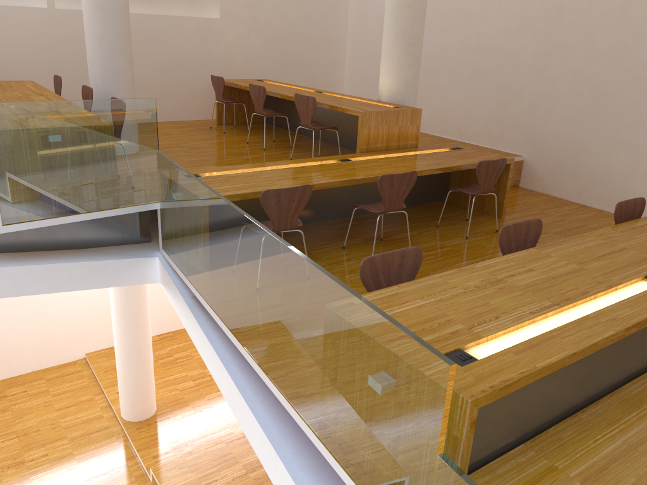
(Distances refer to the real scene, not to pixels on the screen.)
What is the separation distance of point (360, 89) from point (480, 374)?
771 centimetres

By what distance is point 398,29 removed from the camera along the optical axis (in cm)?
572

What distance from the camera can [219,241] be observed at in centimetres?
319

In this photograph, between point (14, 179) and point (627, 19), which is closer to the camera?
point (14, 179)

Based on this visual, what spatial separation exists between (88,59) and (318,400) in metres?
4.54

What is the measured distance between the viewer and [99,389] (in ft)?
24.7

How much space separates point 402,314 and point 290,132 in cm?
558

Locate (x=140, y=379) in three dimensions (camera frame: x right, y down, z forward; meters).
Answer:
(-2.19, 1.64, 6.70)

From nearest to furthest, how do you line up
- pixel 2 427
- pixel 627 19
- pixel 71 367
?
1. pixel 627 19
2. pixel 2 427
3. pixel 71 367

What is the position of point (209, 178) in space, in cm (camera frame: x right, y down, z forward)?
(-83, -47, 410)

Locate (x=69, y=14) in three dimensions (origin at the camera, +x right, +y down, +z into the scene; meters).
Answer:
(-3.06, -2.75, 6.74)

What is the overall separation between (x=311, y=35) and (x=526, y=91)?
3643mm

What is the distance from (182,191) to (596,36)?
465cm

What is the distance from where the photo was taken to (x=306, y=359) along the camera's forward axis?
2424 mm

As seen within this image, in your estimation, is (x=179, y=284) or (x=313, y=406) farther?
(x=179, y=284)

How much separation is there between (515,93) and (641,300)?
4.74 m

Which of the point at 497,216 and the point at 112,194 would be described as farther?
the point at 497,216

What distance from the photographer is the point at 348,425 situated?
7.15ft

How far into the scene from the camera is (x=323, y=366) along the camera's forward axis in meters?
2.29

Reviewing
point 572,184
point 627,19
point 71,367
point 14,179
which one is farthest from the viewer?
point 71,367

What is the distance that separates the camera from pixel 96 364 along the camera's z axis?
7972mm

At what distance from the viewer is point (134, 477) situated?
20.1ft

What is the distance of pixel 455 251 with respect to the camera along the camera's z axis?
4650 millimetres
